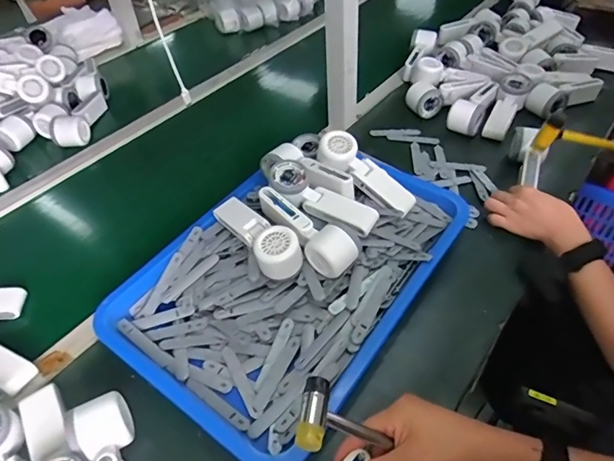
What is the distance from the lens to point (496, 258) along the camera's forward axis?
0.637 meters

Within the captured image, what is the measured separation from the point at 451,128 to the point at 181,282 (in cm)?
57.5

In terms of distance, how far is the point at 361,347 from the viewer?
534 mm

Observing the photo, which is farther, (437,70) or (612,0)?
(612,0)

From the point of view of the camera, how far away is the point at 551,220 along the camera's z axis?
24.12 inches

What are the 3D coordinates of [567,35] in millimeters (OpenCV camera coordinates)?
(618, -462, 1059)

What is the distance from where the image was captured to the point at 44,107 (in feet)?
3.046

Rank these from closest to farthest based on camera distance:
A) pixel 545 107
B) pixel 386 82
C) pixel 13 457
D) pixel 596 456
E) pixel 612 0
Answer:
pixel 596 456 < pixel 13 457 < pixel 545 107 < pixel 386 82 < pixel 612 0

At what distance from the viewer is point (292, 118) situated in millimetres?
977

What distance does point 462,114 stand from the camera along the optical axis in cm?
82.7

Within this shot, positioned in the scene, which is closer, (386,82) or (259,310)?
(259,310)

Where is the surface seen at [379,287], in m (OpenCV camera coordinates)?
(0.092, 0.072, 0.565)

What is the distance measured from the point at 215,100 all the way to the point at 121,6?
0.479 m

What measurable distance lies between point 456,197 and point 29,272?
853mm

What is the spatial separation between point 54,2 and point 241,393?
1.715 metres

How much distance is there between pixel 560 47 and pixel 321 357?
928 mm

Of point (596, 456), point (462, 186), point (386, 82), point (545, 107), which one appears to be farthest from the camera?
point (386, 82)

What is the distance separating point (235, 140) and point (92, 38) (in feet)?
1.780

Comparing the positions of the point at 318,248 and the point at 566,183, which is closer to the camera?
the point at 318,248

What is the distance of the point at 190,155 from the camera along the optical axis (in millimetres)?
1004

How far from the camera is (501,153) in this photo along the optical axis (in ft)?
2.866

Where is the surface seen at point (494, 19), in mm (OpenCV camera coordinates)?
(464, -523, 1107)

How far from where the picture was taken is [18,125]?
898 mm
